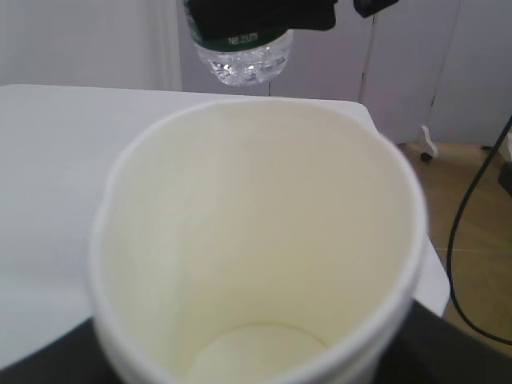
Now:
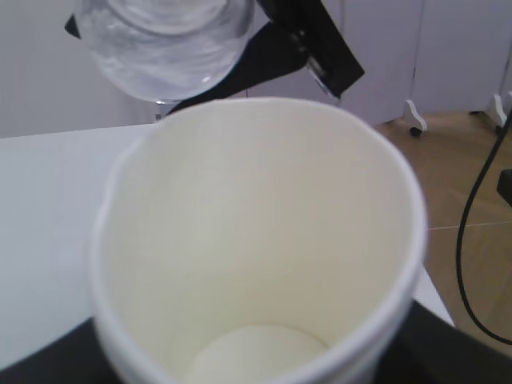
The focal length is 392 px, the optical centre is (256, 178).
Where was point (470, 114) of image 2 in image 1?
[481, 148]
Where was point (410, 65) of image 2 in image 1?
[429, 91]
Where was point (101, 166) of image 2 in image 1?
[143, 119]
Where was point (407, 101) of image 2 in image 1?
[422, 126]
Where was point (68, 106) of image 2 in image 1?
[105, 76]
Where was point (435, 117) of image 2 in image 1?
[447, 146]
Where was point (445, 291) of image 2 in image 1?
hidden
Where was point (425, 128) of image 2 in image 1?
[436, 154]
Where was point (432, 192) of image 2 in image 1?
[435, 215]
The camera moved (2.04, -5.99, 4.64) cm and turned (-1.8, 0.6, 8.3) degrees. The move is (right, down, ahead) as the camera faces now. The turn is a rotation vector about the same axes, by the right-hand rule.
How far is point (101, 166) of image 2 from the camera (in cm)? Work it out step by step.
In image 1: (143, 119)
Lens distortion: small
Without the rotation = (143, 119) rotated by (1.8, -0.6, -8.3) degrees = (130, 124)
Parallax in y = 124 - 166 = -42 px
Pixels from centre = 124 - 178 = -54 px
Depth = (focal length · move down - pixels from centre · move ahead) / parallax = (392 · (-5.99) - (-54) · 4.64) / (-42) = (-2348.08 - (-250.56)) / (-42) = -2097.52 / (-42) = 49.9 cm
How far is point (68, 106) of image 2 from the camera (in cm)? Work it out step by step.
In image 1: (105, 76)
Lens distortion: small
Without the rotation = (105, 76) rotated by (1.8, -0.6, -8.3) degrees = (85, 86)
Parallax in y = 86 - 106 = -20 px
Pixels from centre = 86 - 178 = -92 px
Depth = (focal length · move down - pixels from centre · move ahead) / parallax = (392 · (-5.99) - (-92) · 4.64) / (-20) = (-2348.08 - (-426.88)) / (-20) = -1921.2 / (-20) = 96.1 cm
